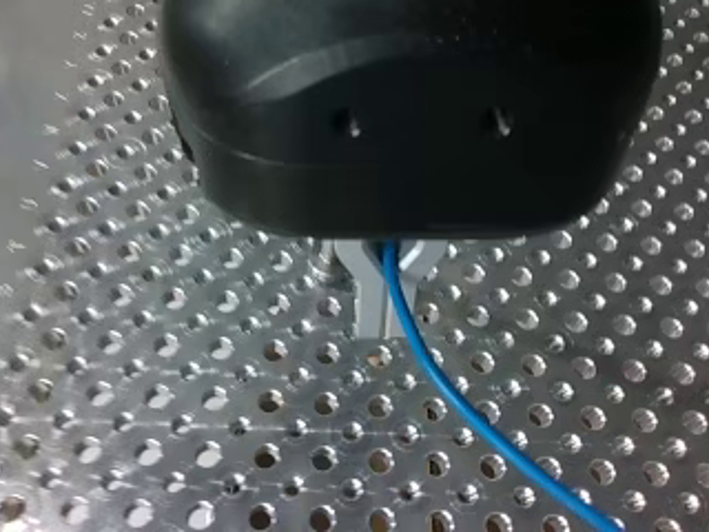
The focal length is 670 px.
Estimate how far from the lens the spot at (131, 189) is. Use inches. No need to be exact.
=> 11
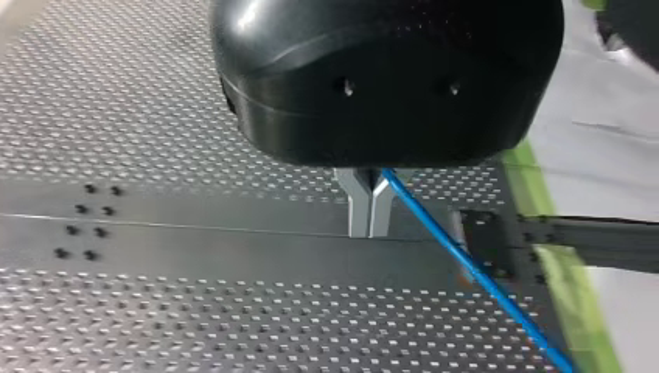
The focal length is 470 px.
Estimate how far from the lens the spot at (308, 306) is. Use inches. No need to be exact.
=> 19
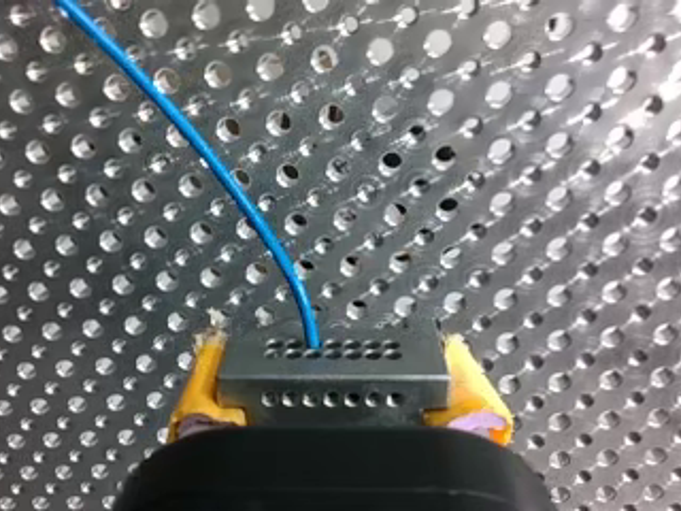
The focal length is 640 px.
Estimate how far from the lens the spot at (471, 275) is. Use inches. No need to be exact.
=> 10
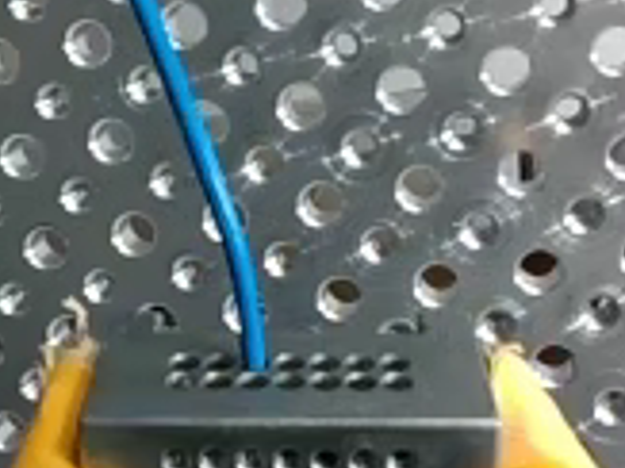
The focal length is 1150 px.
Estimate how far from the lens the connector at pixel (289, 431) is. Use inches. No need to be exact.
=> 4
